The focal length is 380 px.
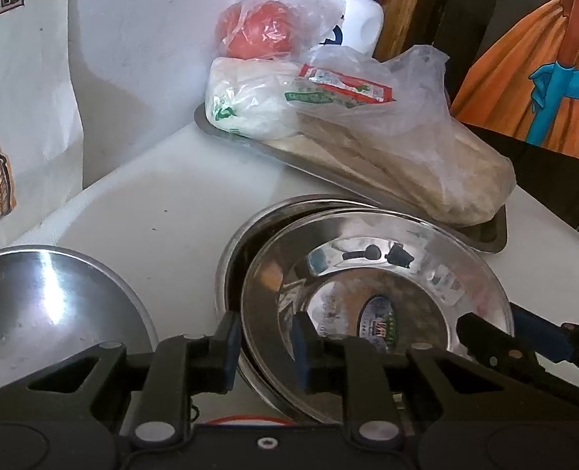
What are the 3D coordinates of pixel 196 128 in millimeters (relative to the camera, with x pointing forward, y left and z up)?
(331, 84, 97)

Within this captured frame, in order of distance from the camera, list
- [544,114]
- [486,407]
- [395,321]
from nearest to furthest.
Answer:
[486,407], [395,321], [544,114]

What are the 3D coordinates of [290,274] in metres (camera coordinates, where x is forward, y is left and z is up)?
(0.211, -0.001, -0.022)

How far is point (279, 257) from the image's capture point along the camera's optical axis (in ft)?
0.69

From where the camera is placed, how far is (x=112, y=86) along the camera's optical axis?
0.780 feet

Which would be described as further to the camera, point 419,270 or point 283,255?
point 419,270

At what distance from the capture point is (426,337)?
0.691 feet

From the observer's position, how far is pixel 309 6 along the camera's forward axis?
0.962ft

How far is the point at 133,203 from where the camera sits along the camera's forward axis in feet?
0.83

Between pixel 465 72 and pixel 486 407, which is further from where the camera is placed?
pixel 465 72

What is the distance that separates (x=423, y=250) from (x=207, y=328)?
14.2 cm

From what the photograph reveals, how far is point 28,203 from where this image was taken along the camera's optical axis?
7.99 inches

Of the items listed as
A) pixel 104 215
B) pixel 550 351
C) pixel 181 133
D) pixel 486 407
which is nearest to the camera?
pixel 486 407

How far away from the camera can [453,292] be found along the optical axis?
0.729 feet

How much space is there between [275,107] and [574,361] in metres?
0.26

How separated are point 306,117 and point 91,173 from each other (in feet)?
0.56

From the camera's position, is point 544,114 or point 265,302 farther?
point 544,114

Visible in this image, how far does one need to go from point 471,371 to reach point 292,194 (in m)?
0.23

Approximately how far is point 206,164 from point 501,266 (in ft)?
0.86

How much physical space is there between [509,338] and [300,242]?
127mm

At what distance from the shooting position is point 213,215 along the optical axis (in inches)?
10.40

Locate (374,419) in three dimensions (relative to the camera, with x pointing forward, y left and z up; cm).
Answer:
(6.3, -1.6, -3.4)

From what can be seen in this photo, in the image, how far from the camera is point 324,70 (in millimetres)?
309
